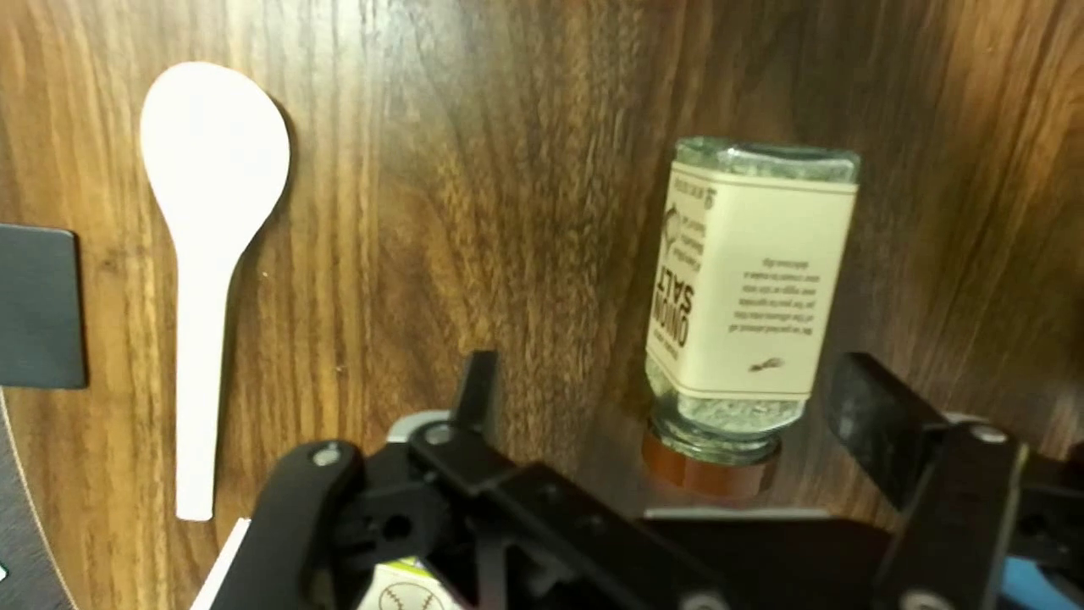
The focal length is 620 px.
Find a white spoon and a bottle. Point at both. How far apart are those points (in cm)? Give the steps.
White spoon: pixel (212, 128), depth: about 16.9 cm
Bottle: pixel (758, 196), depth: about 16.3 cm
Gap in the image plane: about 14.7 cm
Depth gap = 16.9 - 16.3 = 0.6 cm
Total distance = sqrt(gap in the image plane^2 + depth gap^2) = sqrt(14.7^2 + 0.6^2) = 14.7 cm
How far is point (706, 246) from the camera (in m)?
0.168
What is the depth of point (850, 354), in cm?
15.2
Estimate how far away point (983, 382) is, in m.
0.247
